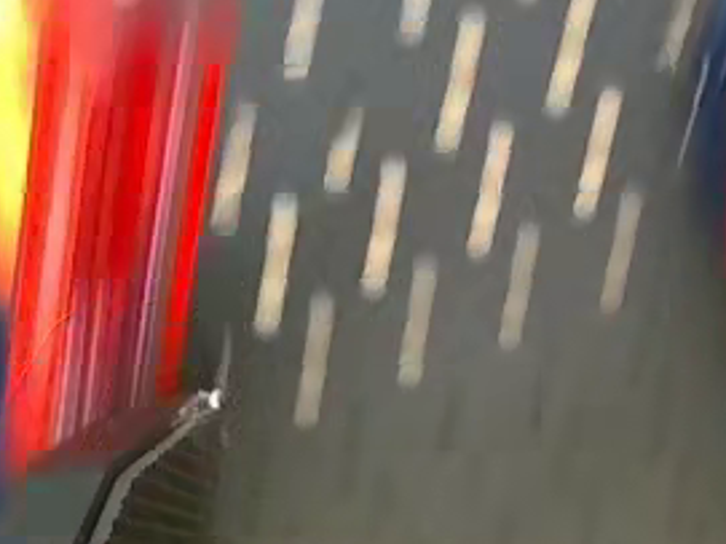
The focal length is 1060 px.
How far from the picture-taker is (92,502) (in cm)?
7.6

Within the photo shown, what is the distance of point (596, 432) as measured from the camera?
0.201m

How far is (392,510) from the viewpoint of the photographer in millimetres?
202

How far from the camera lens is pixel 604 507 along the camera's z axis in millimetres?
207

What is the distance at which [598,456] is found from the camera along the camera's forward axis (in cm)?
20.2

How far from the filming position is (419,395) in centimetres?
19.5

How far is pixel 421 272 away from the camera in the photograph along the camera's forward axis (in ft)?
0.621

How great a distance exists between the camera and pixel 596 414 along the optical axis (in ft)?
0.654

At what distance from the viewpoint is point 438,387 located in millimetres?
195

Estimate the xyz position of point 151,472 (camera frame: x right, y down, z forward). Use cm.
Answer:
(-1.6, 1.6, 8.2)
